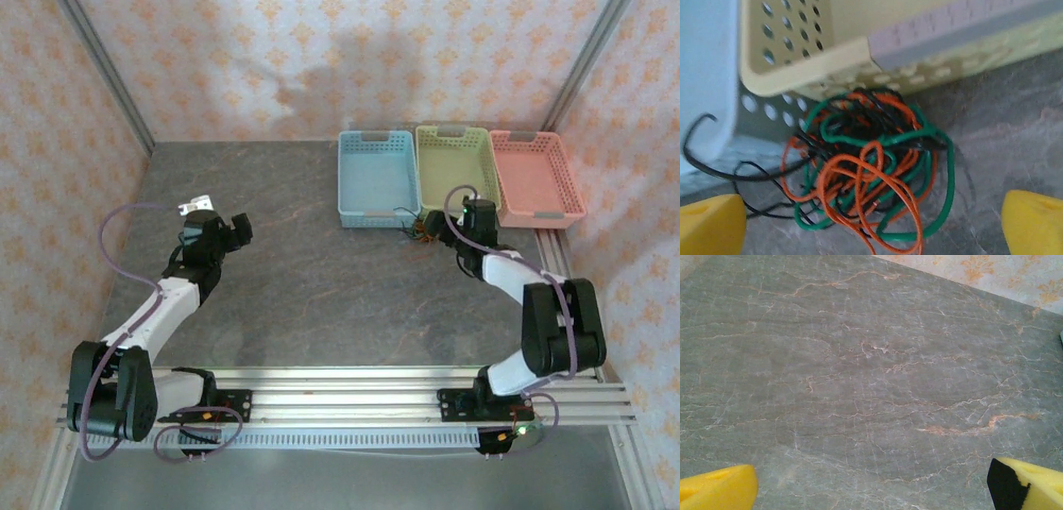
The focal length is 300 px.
Input: My fingers need to get to the perforated yellow basket seen at (815, 70). Left or right, up or down, forward or back, by how much each?
Output: Left by 2.3 centimeters; up by 2.8 centimeters; forward by 4.4 centimeters.
